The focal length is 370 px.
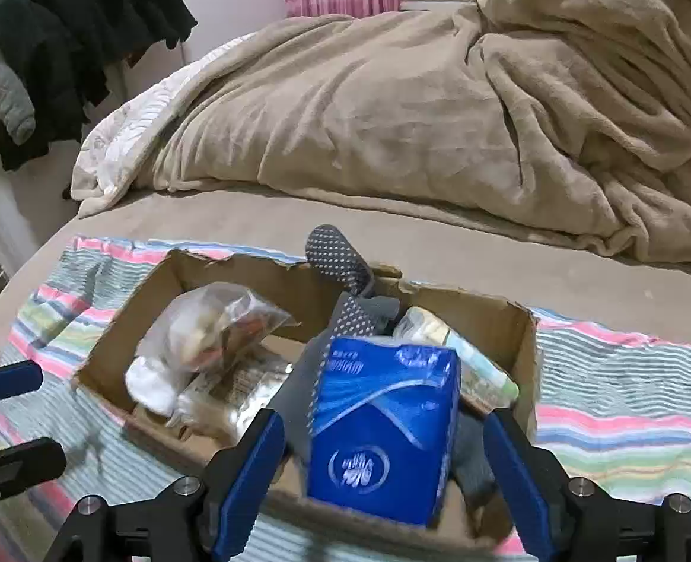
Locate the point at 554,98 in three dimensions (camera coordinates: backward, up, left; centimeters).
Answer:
(-29.6, 19.4, -20.5)

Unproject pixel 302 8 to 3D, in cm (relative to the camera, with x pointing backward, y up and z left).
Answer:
(-224.5, 211.2, 39.3)

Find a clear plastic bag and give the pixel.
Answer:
(210,319)

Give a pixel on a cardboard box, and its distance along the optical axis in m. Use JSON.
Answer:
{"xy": [111, 353], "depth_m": 0.209}

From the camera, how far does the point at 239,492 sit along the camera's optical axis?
0.076m

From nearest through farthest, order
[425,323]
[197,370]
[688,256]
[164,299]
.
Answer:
[425,323]
[197,370]
[164,299]
[688,256]

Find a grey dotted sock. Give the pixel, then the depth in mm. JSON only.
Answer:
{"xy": [339, 260], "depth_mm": 193}

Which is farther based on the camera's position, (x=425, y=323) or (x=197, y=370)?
(x=197, y=370)

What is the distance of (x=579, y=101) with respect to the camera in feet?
0.929

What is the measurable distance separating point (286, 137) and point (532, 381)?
1.290 feet

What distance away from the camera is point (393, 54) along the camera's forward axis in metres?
0.432

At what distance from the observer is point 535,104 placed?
0.311m

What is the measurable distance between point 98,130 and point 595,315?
0.956 metres

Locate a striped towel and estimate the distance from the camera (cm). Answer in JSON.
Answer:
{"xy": [655, 403], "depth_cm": 17.9}

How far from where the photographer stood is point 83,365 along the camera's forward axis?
0.187 m

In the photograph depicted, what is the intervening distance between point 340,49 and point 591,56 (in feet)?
1.269

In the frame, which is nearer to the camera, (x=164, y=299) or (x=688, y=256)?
(x=164, y=299)

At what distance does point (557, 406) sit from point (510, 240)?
0.710ft

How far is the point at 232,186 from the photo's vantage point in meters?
0.535

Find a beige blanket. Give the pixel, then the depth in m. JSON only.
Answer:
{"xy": [478, 105], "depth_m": 0.341}

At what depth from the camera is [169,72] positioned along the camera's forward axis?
1.526 metres

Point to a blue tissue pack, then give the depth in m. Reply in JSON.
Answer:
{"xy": [382, 433], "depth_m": 0.131}

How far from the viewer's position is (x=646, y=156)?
0.270 metres
